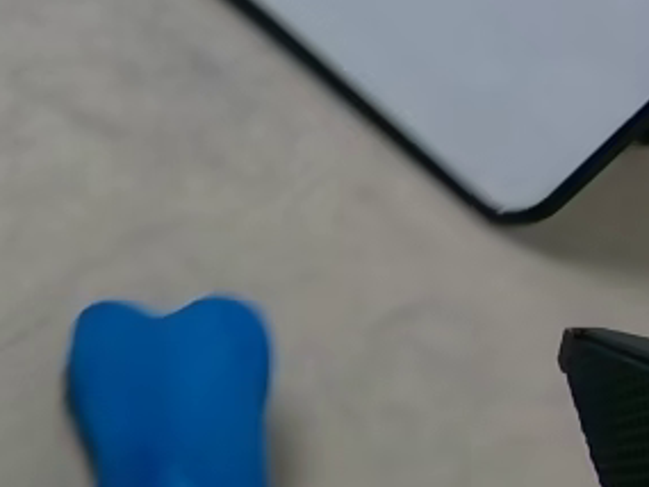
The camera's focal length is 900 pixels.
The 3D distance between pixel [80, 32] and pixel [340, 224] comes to 78 millimetres.
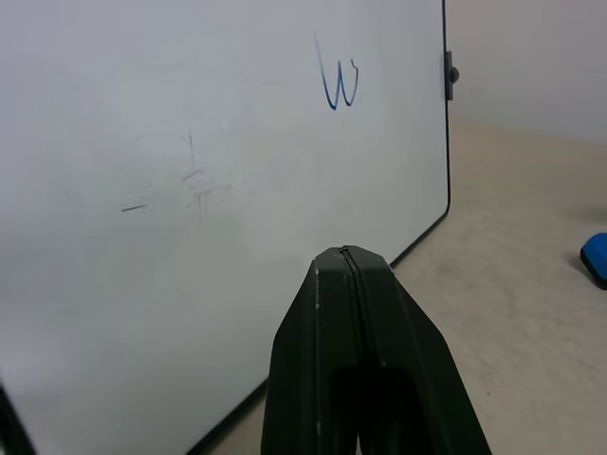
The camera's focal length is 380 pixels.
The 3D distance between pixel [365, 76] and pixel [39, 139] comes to 158 millimetres.
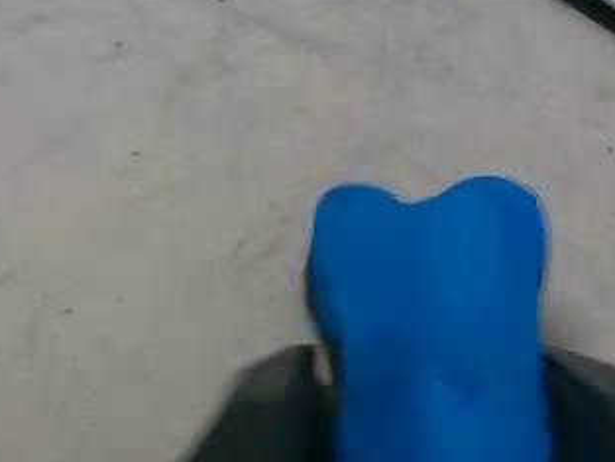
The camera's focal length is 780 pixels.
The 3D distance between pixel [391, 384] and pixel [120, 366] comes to 42 millimetres.
